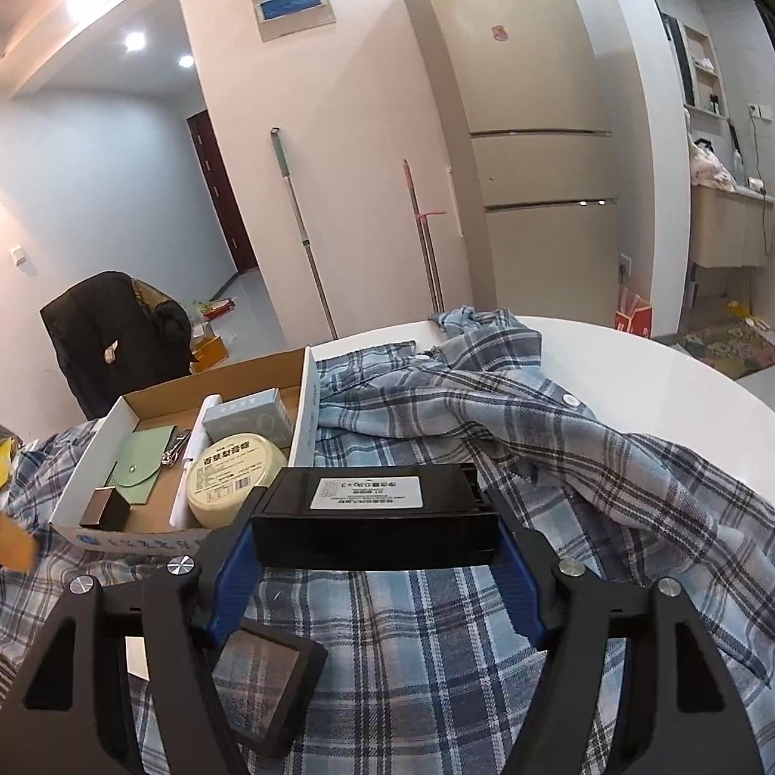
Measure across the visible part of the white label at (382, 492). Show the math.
Physical size ≈ 3.1 cm
Endpoints: (314, 493), (420, 492)
Apparent size = √((420 − 314)² + (493 − 492)²) = 106 px
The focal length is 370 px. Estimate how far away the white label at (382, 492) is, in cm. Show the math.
Distance = focal length × physical size / apparent size = 370 × 3.1 / 106 = 10.8 cm
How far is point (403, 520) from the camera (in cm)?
9.1
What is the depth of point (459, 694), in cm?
12.5
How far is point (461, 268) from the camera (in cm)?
157.9
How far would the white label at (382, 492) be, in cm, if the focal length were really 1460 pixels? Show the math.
Distance = focal length × physical size / apparent size = 1460 × 3.1 / 106 = 42.7 cm
